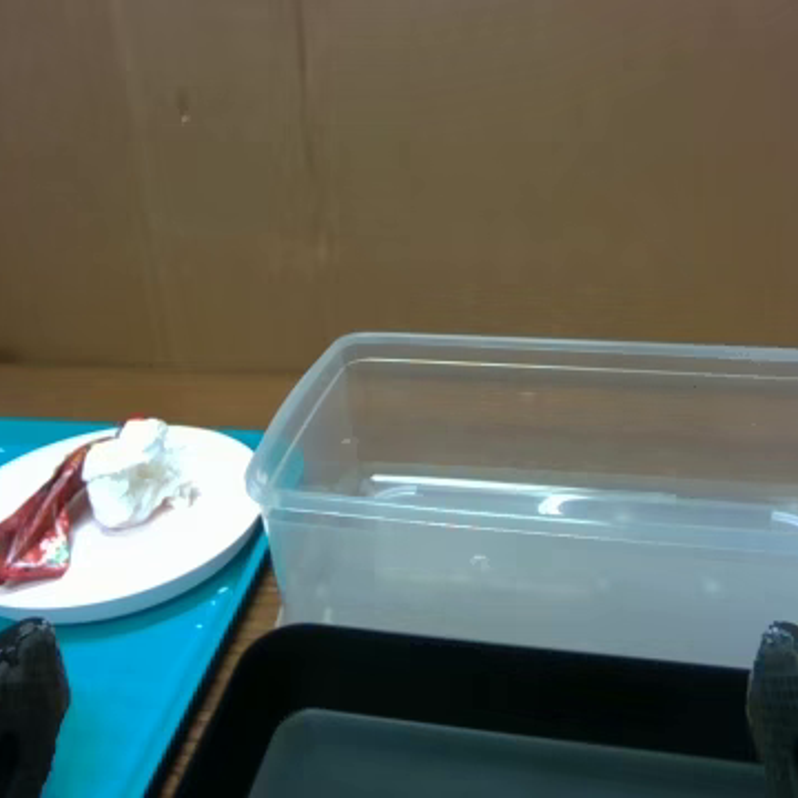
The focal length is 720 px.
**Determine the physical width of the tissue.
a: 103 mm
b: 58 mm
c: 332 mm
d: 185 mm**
b

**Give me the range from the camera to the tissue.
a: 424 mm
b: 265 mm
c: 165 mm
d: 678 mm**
a

